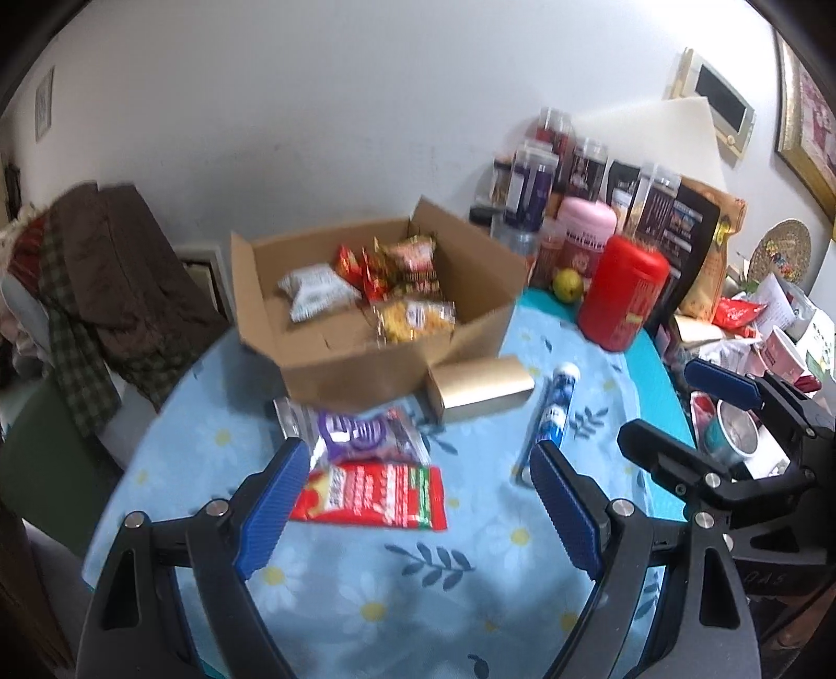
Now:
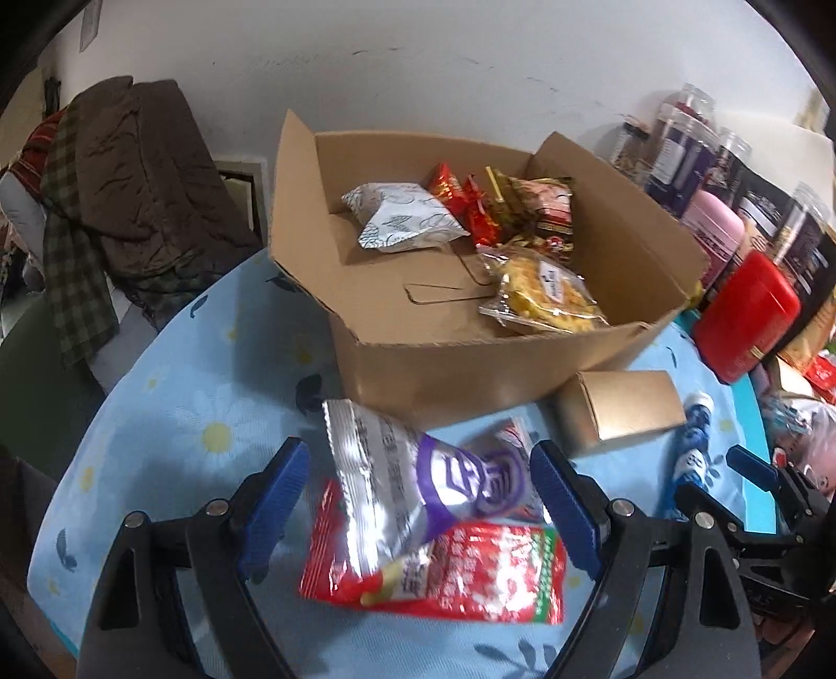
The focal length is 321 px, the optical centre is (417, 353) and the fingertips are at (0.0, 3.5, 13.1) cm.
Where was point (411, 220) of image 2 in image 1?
[321, 295]
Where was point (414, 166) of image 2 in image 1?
[323, 251]
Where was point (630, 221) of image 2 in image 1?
[473, 255]
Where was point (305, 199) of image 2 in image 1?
[252, 292]
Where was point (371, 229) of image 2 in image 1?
[297, 306]
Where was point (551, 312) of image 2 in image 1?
[410, 335]
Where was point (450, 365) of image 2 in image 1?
[338, 371]
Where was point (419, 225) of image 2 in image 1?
[326, 298]
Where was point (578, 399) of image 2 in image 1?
[432, 384]
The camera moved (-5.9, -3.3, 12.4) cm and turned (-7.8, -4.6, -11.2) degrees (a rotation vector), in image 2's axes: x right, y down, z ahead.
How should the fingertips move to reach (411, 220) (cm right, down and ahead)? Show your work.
In image 1: (321, 295)
Lens distortion: too large to triangulate
Depth by eye ≈ 23.1 cm
Right of the camera ≈ -0.4 cm
Down from the camera ≈ -10.2 cm
Offset = (right, down, depth) - fingertips = (-0.4, -10.2, 23.1) - (0.0, 3.5, 13.1) = (-0.4, -13.7, 10.0) cm
Between the fingers? no
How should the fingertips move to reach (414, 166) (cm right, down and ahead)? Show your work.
In image 1: (323, 251)
Lens distortion: too large to triangulate
Depth by eye ≈ 26.9 cm
Right of the camera ≈ -0.2 cm
Down from the camera ≈ -17.7 cm
Offset = (right, down, depth) - fingertips = (-0.2, -17.7, 26.9) - (0.0, 3.5, 13.1) = (-0.2, -21.2, 13.8) cm
Between the fingers? no
